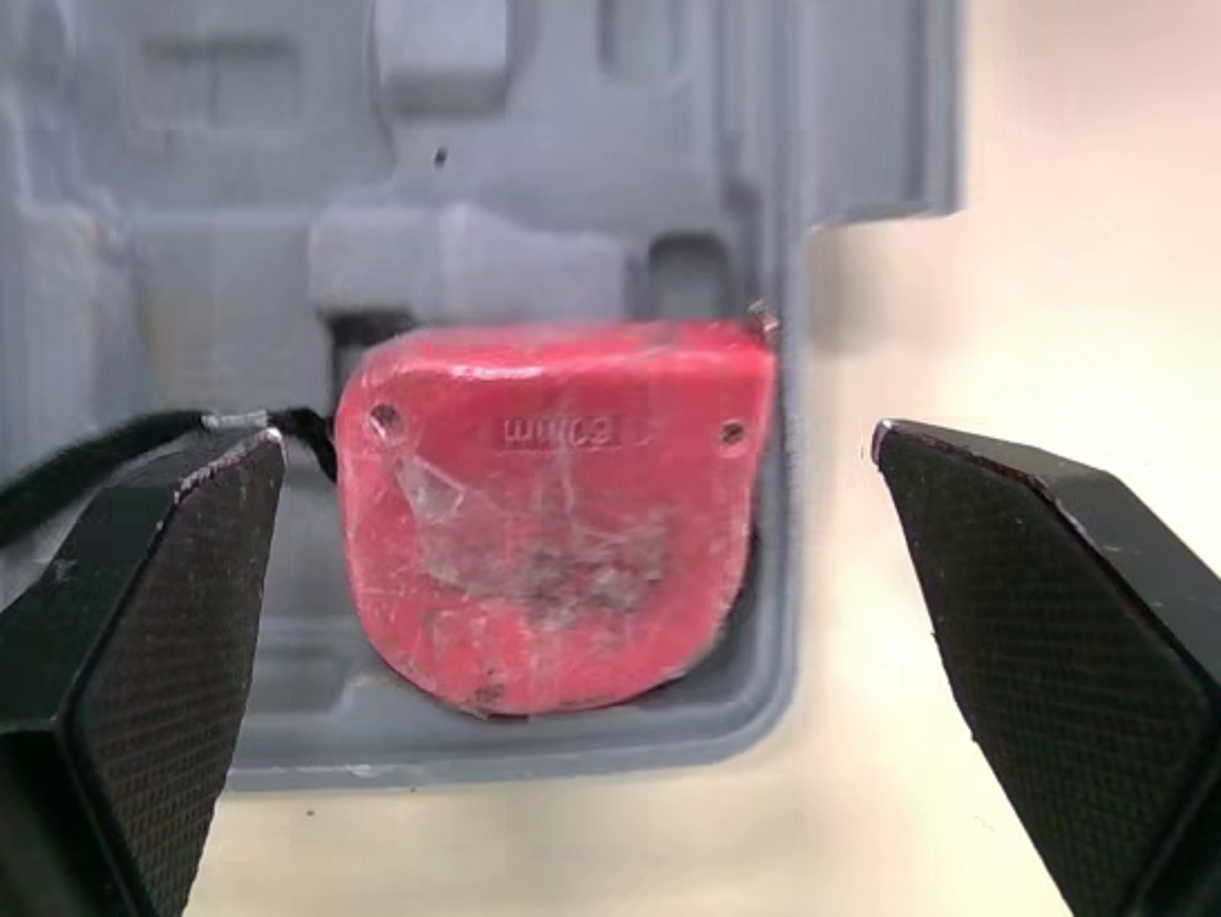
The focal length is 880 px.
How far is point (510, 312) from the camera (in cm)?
12.9
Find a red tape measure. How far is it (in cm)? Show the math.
Position in the image: (551, 515)
Opposite edges: (343, 527), (752, 512)
Span in pixels = sqrt((752 - 343)^2 + (527 - 512)^2) = 409 px
Physical span: about 5.5 cm
Distance from the camera = focal length * physical span / span in pixels = 880 * 5.5 / 409 = 11.8 cm
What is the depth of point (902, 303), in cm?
14.5
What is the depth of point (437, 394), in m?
0.110
